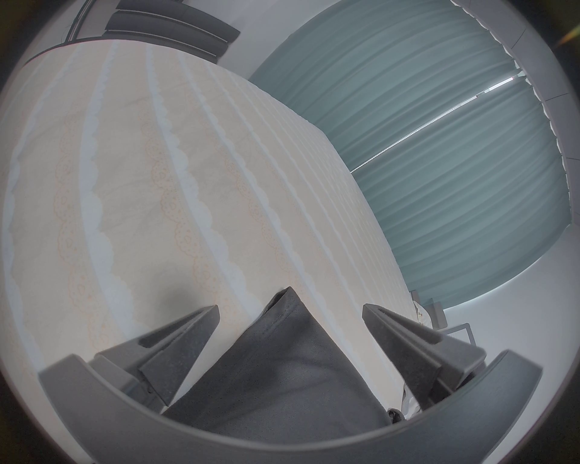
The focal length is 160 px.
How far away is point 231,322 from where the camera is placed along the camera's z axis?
0.098 m

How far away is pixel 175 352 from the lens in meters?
0.046

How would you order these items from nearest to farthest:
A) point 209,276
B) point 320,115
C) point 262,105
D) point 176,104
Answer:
point 209,276
point 176,104
point 262,105
point 320,115

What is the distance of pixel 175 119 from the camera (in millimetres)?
126

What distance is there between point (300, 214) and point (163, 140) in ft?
0.622

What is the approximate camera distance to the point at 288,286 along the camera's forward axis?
15.3 centimetres

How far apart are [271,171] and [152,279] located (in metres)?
0.197

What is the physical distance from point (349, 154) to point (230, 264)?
1.402 meters

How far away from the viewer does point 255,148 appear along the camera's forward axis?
21.9 cm

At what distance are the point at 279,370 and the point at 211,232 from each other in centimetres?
12.1

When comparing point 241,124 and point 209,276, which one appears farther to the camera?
point 241,124

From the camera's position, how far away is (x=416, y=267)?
1176 millimetres

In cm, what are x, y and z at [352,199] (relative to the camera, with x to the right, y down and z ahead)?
(25.4, -13.0, 59.7)

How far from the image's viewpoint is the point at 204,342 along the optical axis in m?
0.071

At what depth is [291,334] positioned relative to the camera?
0.385 feet

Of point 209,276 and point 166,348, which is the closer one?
point 166,348

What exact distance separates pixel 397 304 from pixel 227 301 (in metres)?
0.659

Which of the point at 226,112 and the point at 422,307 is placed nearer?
the point at 226,112

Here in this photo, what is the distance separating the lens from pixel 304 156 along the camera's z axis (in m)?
0.374

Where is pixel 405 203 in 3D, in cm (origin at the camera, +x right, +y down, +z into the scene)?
(95.9, -23.0, 109.3)

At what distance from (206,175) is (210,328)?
5.08 inches

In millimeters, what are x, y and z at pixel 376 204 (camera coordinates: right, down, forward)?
(745, -227, 1225)

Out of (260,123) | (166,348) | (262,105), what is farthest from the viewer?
(262,105)
